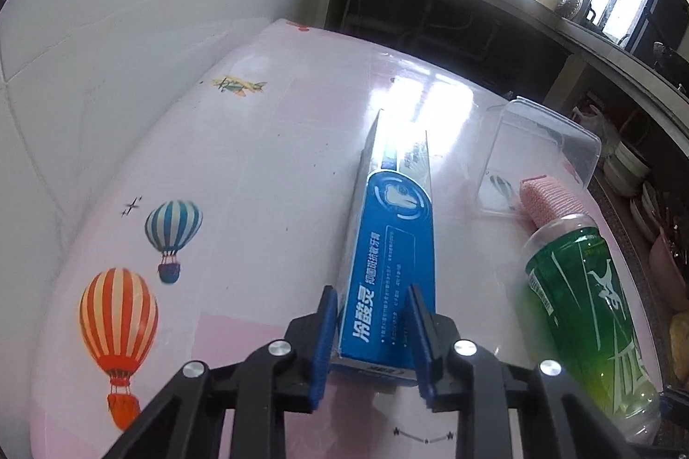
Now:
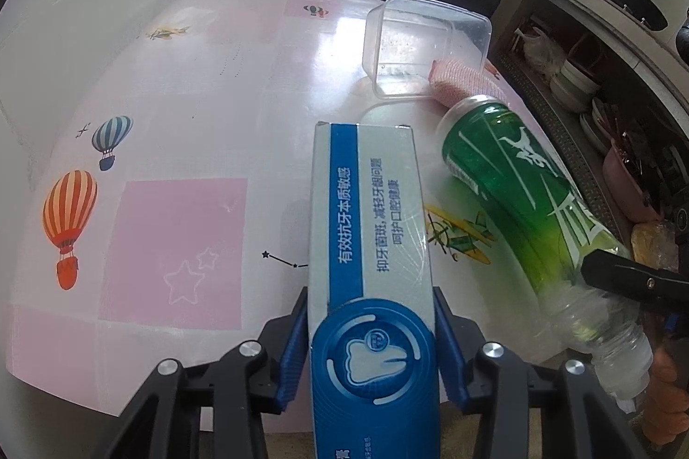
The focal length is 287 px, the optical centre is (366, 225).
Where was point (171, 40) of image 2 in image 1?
[244, 97]
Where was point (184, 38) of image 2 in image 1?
[259, 97]
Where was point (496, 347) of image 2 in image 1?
on the gripper
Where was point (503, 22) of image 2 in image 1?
[561, 97]
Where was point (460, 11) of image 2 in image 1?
[572, 122]
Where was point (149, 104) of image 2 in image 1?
[221, 190]
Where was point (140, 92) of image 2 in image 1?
[207, 167]
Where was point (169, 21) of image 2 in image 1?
[239, 70]
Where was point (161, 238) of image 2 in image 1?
hidden
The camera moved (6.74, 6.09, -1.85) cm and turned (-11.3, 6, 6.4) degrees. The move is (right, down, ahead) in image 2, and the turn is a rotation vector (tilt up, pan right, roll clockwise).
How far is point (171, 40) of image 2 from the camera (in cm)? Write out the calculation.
Same point in image 1: (244, 97)
Lens distortion: too large to triangulate
Depth ≈ 23.2 cm
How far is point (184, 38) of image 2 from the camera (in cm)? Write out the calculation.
Same point in image 1: (259, 97)
Lens distortion: too large to triangulate
Depth ≈ 23.9 cm
